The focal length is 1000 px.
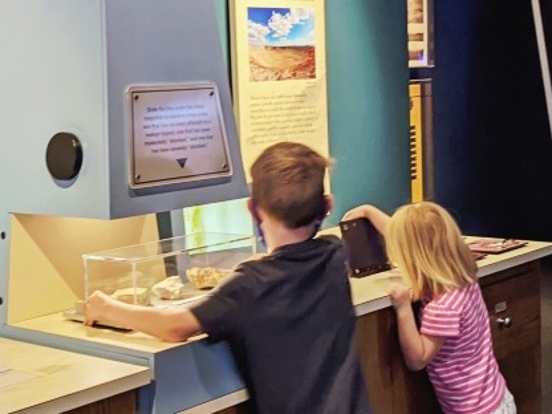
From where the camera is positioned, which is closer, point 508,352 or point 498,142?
point 508,352

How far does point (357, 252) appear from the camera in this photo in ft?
9.39

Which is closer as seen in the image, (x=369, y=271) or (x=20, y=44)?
(x=20, y=44)

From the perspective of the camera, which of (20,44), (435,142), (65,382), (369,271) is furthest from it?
(435,142)

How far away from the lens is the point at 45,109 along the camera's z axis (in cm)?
213

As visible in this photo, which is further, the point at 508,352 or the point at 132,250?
the point at 508,352

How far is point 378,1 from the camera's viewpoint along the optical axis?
147 inches

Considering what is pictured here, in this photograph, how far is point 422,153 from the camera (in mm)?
4238

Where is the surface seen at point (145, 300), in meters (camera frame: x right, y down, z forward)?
(-0.30, 0.21, 2.24)

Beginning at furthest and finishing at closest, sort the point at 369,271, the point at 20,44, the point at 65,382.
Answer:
the point at 369,271 > the point at 20,44 > the point at 65,382

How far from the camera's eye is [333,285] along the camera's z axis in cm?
221

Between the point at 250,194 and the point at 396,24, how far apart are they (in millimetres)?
1742

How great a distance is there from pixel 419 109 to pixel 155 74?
2255 millimetres

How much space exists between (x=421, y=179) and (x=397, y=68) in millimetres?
552

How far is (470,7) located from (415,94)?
332 cm

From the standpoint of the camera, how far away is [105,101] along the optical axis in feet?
6.63

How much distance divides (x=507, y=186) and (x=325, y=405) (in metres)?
5.69

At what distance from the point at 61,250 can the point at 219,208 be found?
699 mm

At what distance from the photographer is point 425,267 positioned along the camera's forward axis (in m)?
2.65

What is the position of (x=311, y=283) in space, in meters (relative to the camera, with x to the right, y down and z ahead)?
(0.07, 0.16, 2.16)

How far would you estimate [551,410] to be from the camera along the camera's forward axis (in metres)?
4.42

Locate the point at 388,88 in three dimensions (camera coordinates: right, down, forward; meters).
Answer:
(0.42, -0.45, 3.78)

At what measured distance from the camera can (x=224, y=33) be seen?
3122mm
